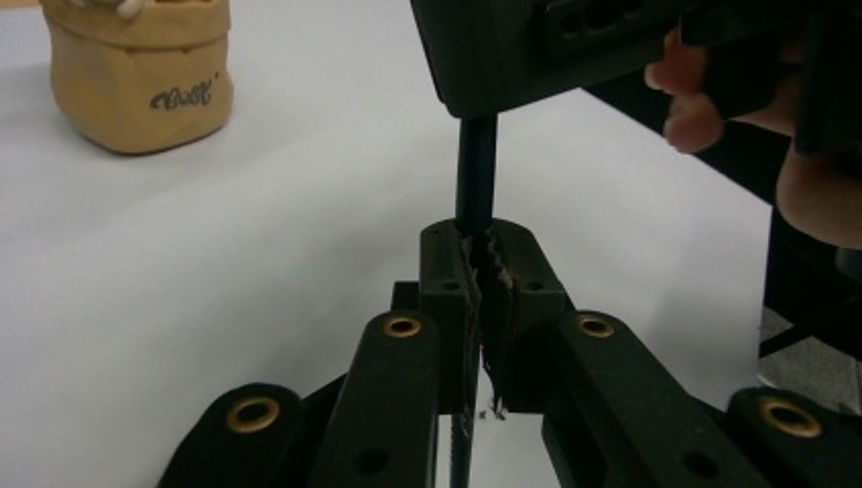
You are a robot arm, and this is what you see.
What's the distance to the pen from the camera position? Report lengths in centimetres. 8 cm
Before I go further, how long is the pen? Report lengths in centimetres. 2 cm
